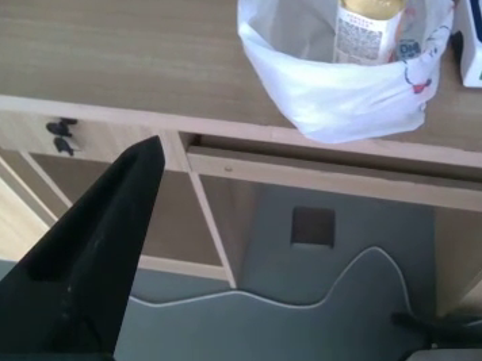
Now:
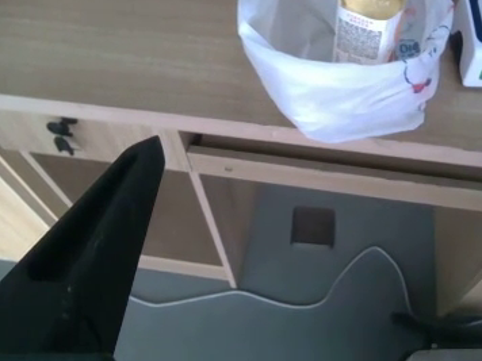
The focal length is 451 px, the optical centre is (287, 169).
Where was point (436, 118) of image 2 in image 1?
[437, 118]
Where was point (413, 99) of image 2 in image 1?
[414, 99]
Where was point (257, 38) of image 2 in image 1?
[257, 39]
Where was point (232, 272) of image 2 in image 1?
[232, 272]
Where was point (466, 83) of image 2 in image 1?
[466, 83]
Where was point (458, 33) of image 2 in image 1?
[458, 33]
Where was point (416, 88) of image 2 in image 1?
[416, 89]
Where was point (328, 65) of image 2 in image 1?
[328, 66]
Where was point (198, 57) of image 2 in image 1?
[198, 57]
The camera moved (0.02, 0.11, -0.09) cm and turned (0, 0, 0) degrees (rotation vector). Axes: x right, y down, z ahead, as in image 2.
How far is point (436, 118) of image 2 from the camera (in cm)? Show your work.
In image 1: (437, 118)
Lens distortion: small
Without the rotation = (437, 118) rotated by (0, 0, 0) degrees = (437, 118)
Disparity in x = 437 - 436 = 1 px, too small to triangulate
Depth by eye ≈ 50.5 cm
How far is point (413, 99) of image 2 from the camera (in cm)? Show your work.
In image 1: (414, 99)
Lens distortion: small
Without the rotation = (414, 99) rotated by (0, 0, 0) degrees = (414, 99)
Disparity in x = 414 - 413 = 1 px, too small to triangulate
Depth by eye ≈ 45.9 cm
